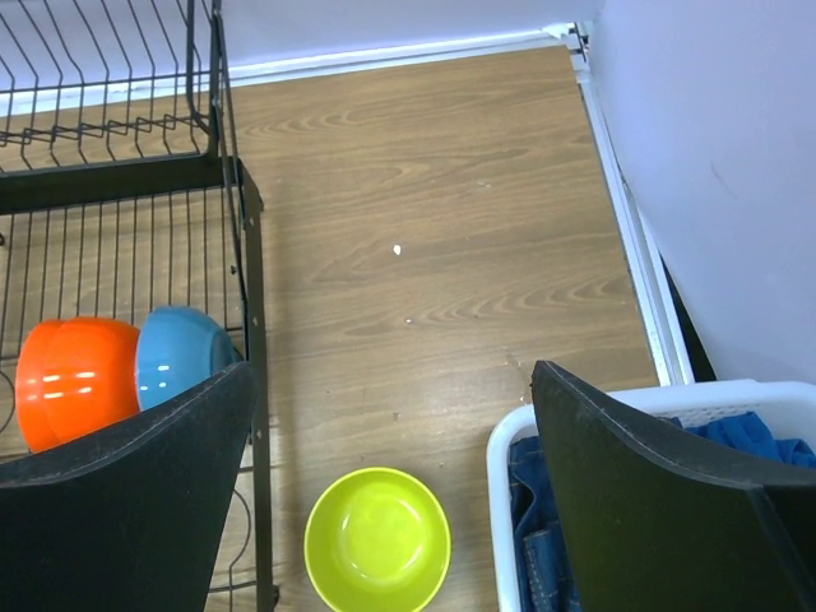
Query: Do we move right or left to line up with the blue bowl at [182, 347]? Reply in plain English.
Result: The lateral correction needed for the blue bowl at [182, 347] is to the left.
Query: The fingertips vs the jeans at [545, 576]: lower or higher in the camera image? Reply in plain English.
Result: The fingertips are higher in the camera image.
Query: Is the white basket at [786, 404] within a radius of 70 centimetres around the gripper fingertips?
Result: yes
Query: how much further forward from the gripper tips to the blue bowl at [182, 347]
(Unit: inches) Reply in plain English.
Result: Depth-wise, along the approach, the blue bowl at [182, 347] lies in front of the fingers by 5.4 inches.
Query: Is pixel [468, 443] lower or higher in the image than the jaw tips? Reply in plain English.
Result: Pixel [468, 443] is lower in the image.
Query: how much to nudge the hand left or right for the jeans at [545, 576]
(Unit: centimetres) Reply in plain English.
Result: Centering the tool tip on the jeans at [545, 576] calls for a sideways translation of 9.6 centimetres to the right.
